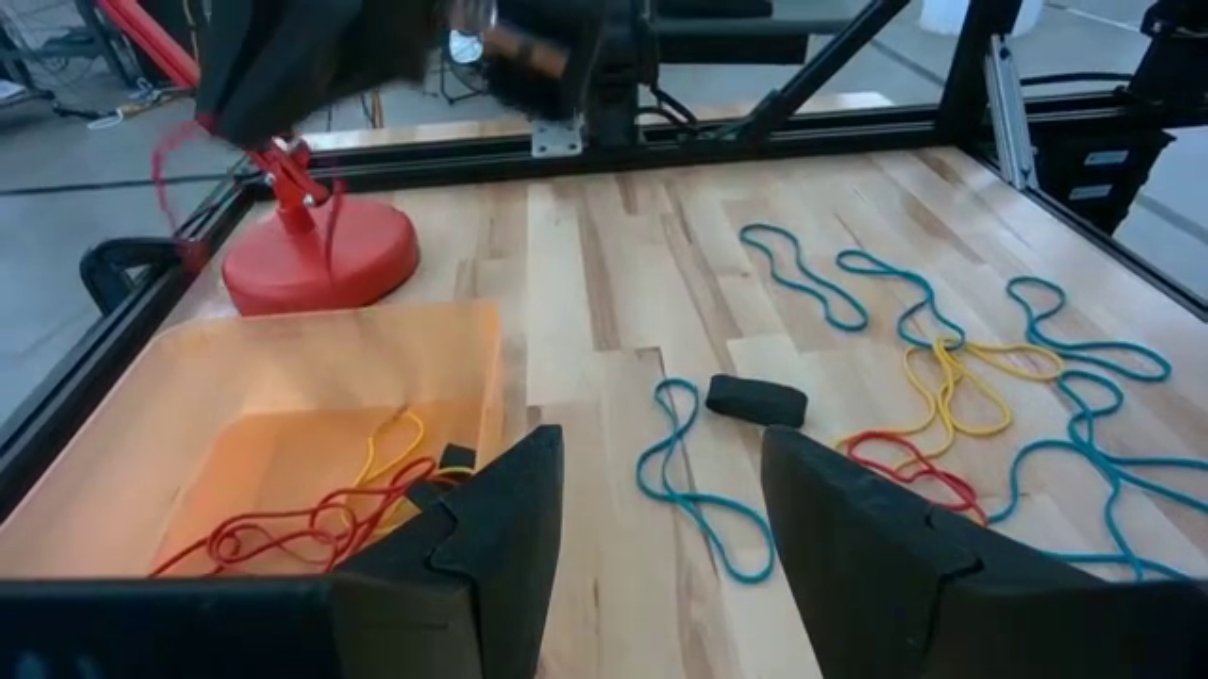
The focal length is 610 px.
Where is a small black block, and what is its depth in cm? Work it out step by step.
Location: (761, 402)
Edges: (707, 392), (805, 411)
Size in the image = sqrt((805 - 707)^2 + (411 - 392)^2) = 100 px
Real size: about 5.4 cm
Distance = focal length * real size / size in the image = 610 * 5.4 / 100 = 32.9 cm
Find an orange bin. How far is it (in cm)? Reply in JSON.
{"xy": [240, 414], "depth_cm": 36.5}
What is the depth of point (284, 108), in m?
0.186
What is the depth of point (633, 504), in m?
0.310
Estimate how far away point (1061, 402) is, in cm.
35.1
